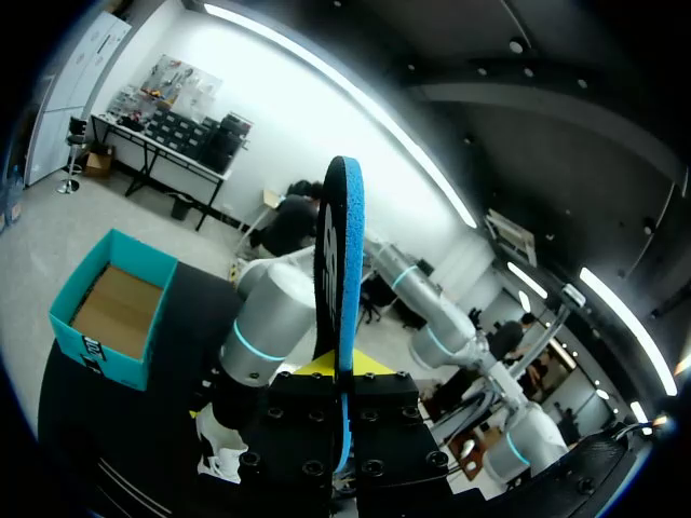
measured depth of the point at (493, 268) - 221.5 in
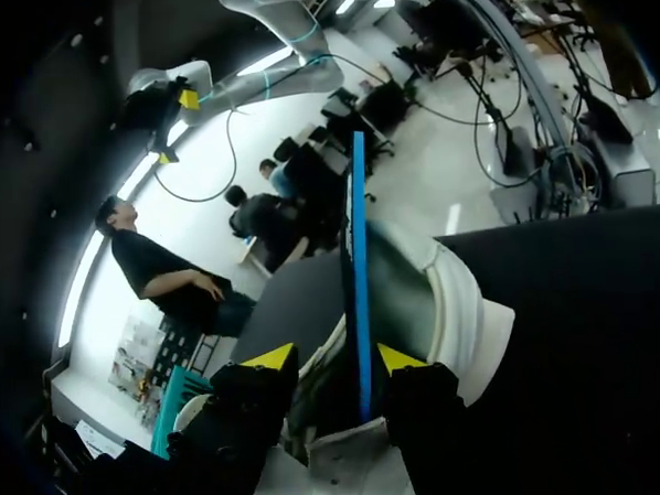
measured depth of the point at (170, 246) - 95.8 in
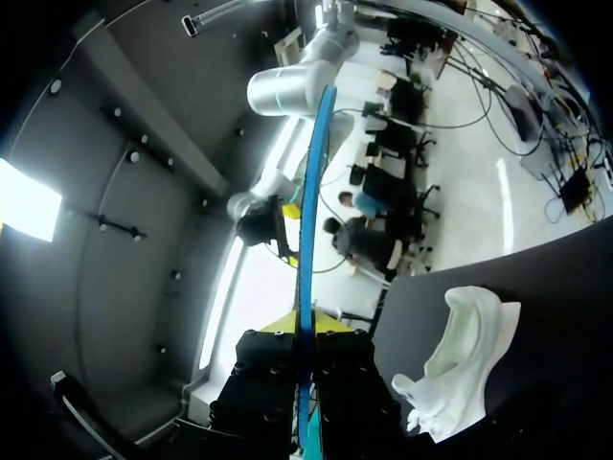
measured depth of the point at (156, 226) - 86.4 in
